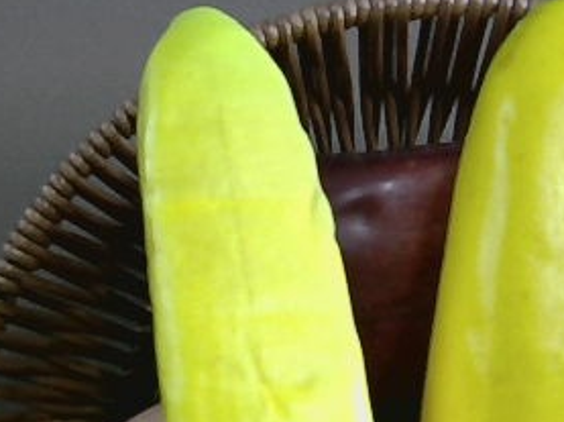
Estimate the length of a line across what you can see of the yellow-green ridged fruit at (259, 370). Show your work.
Real size: about 3.3 cm
Edges: (159, 383), (361, 357)
Size in the image = sqrt((361 - 159)^2 + (383 - 357)^2) = 204 px
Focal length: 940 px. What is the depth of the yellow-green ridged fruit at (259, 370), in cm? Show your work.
Distance = focal length * real size / size in the image = 940 * 3.3 / 204 = 15.2 cm
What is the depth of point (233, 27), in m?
0.178
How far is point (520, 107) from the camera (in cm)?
16.3
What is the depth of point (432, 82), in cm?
23.0
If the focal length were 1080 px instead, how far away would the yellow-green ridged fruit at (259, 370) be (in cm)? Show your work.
Distance = focal length * real size / size in the image = 1080 * 3.3 / 204 = 17.5 cm
